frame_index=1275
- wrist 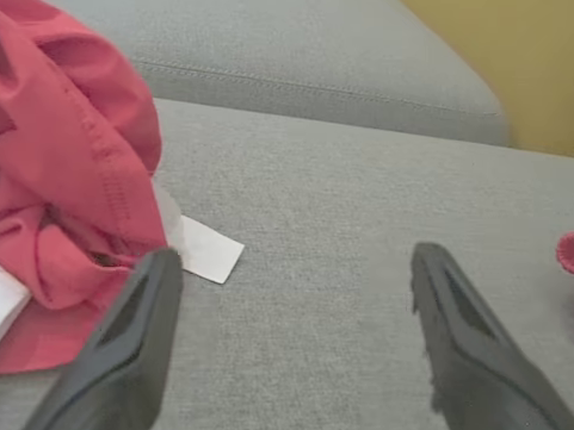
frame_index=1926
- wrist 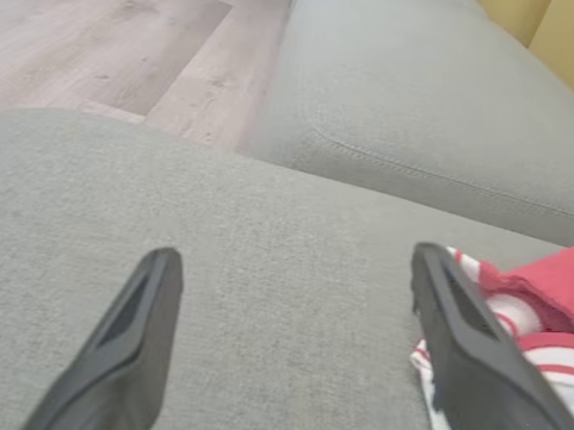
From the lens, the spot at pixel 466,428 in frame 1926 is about eight centimetres away.
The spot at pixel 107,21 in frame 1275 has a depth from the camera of fifty-nine centimetres.
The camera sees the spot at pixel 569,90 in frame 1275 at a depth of sixty-nine centimetres.
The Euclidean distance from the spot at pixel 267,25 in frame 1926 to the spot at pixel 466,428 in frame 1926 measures two hundred twenty-five centimetres.
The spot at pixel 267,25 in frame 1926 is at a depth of two hundred twenty centimetres.
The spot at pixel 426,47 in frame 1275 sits seventy-seven centimetres from the camera.
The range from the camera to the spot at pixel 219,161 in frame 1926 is forty-three centimetres.
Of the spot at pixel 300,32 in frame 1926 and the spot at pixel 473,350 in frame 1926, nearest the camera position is the spot at pixel 473,350 in frame 1926.
